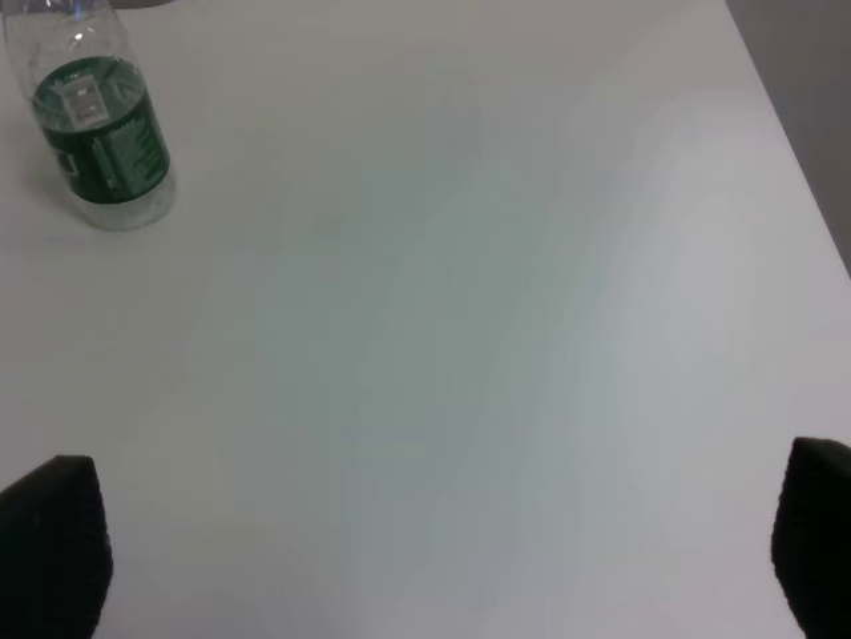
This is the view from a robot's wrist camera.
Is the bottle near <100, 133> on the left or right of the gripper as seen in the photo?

Left.

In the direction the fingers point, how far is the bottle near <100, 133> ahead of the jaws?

0.292 m.

